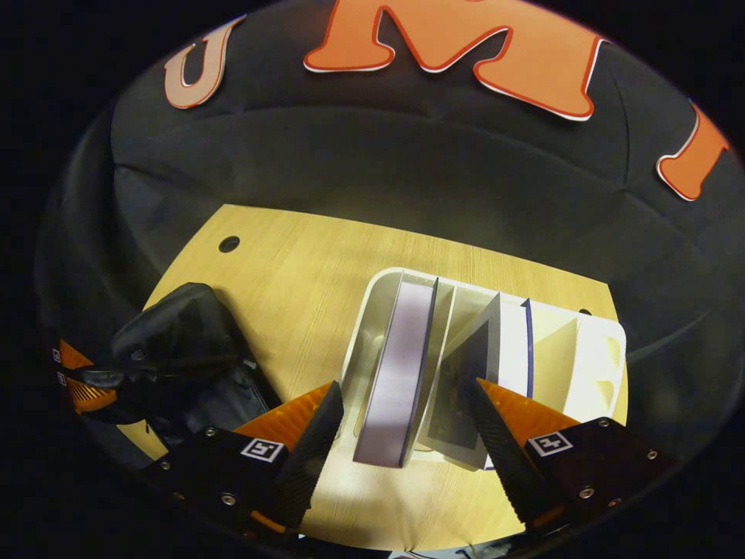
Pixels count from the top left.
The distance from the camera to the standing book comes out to 5.8 in.
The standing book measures 1.1 in across.
